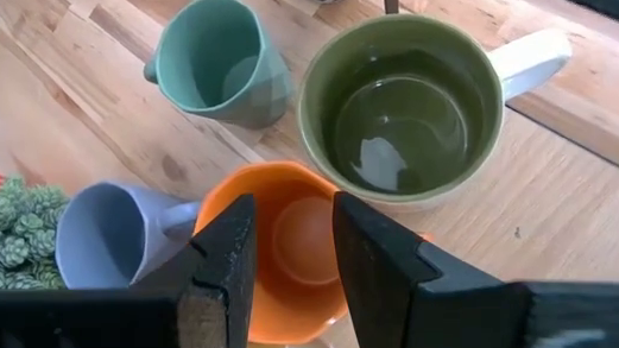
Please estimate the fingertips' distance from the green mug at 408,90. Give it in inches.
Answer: 7.5 inches
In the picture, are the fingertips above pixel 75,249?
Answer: yes
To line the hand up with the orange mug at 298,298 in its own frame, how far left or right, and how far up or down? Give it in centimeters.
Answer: right by 1.3 centimeters, down by 12.1 centimeters
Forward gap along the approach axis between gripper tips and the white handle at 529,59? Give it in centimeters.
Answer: 8.2 centimeters
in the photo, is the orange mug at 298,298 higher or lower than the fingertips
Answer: lower
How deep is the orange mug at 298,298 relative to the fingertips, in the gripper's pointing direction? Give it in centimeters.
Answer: 9.7 centimeters
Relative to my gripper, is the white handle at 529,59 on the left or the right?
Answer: right
